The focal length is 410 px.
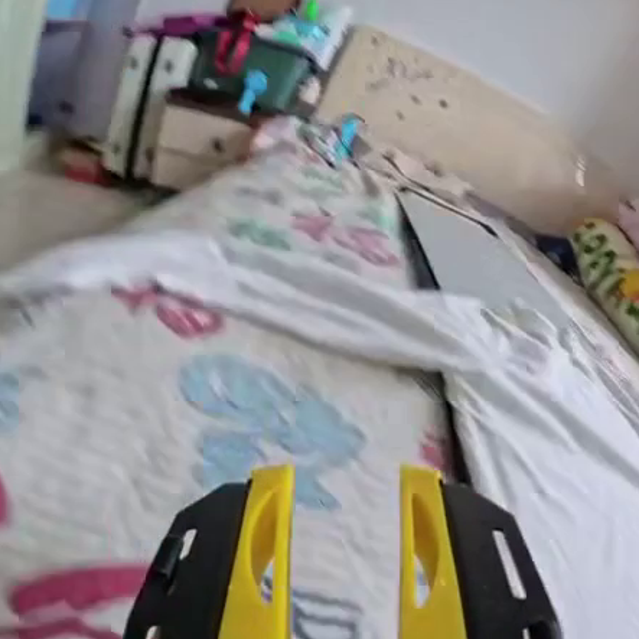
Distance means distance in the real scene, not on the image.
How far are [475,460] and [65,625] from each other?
40.6 cm

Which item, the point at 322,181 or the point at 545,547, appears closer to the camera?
the point at 545,547

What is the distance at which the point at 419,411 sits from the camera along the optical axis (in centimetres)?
48.0

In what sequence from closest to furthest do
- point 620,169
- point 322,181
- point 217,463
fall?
1. point 217,463
2. point 322,181
3. point 620,169

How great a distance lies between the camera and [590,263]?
6.521 ft

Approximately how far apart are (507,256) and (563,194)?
1.424m

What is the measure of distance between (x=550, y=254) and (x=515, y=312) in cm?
172.6

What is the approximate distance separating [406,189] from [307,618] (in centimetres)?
184.3

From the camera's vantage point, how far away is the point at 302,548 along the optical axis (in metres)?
0.275

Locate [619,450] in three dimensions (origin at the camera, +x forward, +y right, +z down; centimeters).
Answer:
(55.8, 52.1, 18.7)

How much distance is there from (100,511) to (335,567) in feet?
0.601

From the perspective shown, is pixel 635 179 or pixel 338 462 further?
pixel 635 179

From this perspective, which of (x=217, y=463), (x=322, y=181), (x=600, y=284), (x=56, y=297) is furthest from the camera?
(x=600, y=284)

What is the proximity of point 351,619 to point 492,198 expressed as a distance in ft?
8.857

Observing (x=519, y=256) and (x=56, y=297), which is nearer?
(x=56, y=297)

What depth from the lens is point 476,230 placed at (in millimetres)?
1666

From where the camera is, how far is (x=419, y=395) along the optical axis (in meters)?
0.507

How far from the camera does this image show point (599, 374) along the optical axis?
80.7 centimetres

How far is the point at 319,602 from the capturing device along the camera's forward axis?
0.781 feet

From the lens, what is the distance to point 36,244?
5.061 ft

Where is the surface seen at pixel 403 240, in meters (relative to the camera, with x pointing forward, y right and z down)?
(1.104, 0.219, -0.220)

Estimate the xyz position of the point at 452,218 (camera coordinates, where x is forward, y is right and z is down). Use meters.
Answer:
(1.660, 0.531, -0.441)

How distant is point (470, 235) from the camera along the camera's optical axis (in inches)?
58.92
